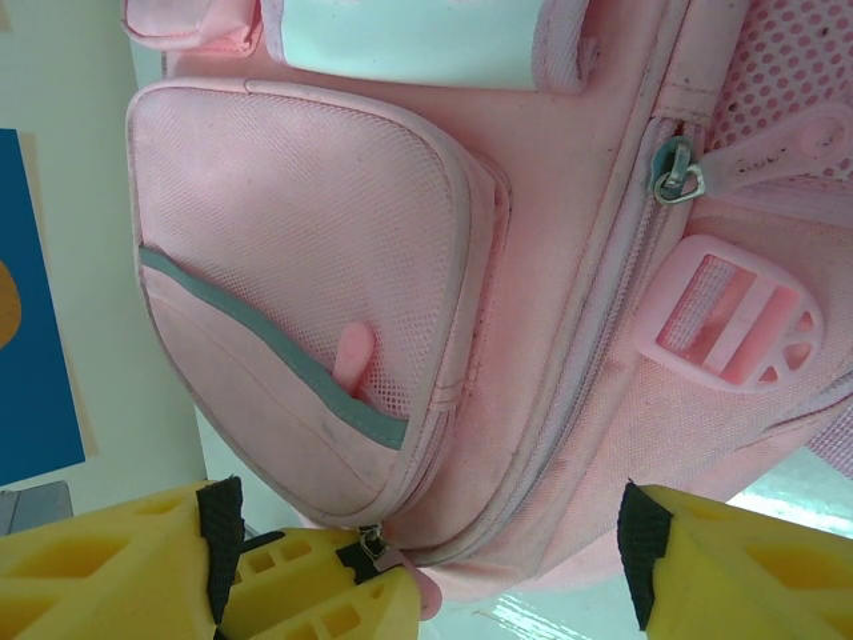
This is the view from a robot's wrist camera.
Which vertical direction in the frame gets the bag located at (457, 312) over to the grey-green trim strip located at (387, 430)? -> down
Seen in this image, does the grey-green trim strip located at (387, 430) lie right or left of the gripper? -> left
